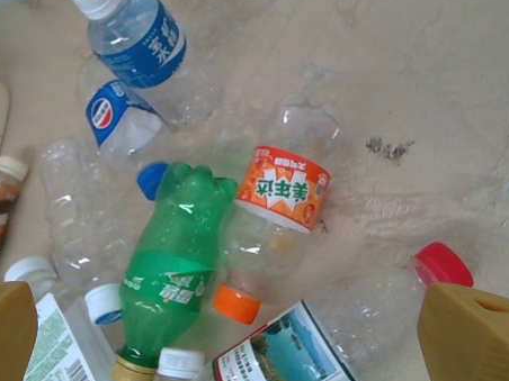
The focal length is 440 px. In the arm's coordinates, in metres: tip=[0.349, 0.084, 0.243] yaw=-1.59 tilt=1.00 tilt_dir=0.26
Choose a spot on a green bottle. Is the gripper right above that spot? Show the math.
Green bottle: pixel (170, 270)
Going straight down, the gripper lands at: (365, 346)
Gap right in the image ~ -0.121 m
Gap up in the image ~ 0.049 m
Image right, in the arm's axes = (cos(yaw), sin(yaw)) = (cos(-1.59), sin(-1.59)) = (-0.019, -1.000)
Image up, in the arm's axes = (-sin(yaw), cos(yaw)) = (1.000, -0.019)
Move = gap right * image right + gap up * image up = -0.121 * (-0.019, -1.000) + 0.049 * (1.000, -0.019) = (0.051, 0.120) m
Goal = tip + move = (0.349, 0.084) + (0.051, 0.120) = (0.400, 0.204) m
Distance to move = sqrt(0.051**2 + 0.120**2) = 0.130 m
Lined up (within 0.02 m)? 0.130 >= 0.02, so no
